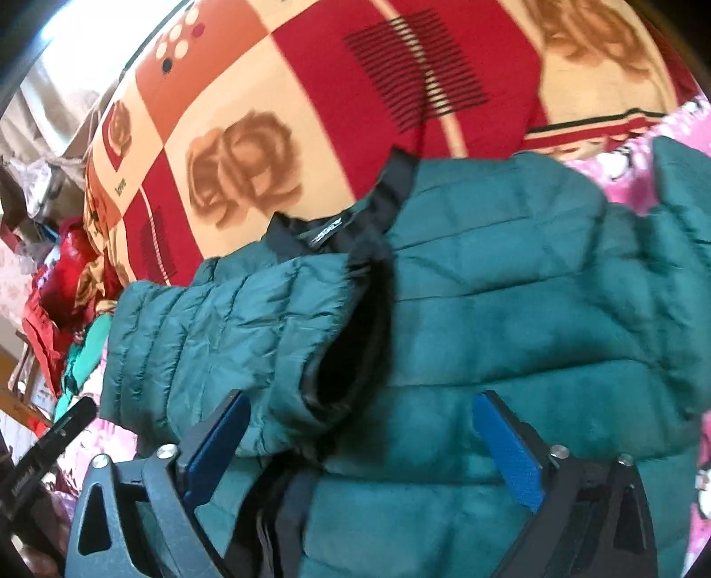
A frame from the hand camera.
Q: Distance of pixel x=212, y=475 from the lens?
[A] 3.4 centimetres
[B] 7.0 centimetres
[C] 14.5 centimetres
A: [B] 7.0 centimetres
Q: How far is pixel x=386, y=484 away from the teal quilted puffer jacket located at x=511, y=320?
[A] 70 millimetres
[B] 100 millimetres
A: [B] 100 millimetres
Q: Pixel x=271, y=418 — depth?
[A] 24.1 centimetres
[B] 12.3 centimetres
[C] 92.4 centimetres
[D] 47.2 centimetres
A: [B] 12.3 centimetres
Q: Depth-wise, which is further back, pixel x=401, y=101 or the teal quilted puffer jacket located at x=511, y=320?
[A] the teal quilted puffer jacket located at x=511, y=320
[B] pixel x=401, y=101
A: [B] pixel x=401, y=101
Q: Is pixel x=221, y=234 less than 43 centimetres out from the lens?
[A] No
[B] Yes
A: [B] Yes
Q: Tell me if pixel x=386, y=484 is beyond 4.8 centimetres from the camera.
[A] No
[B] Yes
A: [B] Yes
